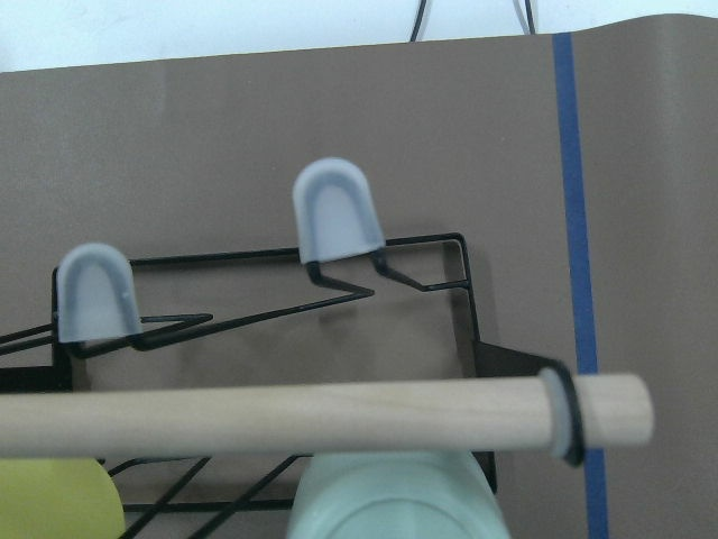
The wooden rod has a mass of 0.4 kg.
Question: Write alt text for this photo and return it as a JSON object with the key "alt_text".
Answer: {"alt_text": "A black wire rack with pale plastic-tipped prongs and a light wooden rod across it, above a grey-brown surface with a strip of blue tape."}

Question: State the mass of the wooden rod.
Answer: 0.4 kg

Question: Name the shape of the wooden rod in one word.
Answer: Cylindrical

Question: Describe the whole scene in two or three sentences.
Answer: A black wire rack with pale, rounded plastic tips stands over a grey-brown surface marked with a strip of blue. A light wooden rod runs across the front of the rack, held in a black loop near its right end. Below the rod, parts of a yellow-green item and a pale aqua item can be seen.

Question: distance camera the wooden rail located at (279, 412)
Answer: Around 10.0 centimeters.

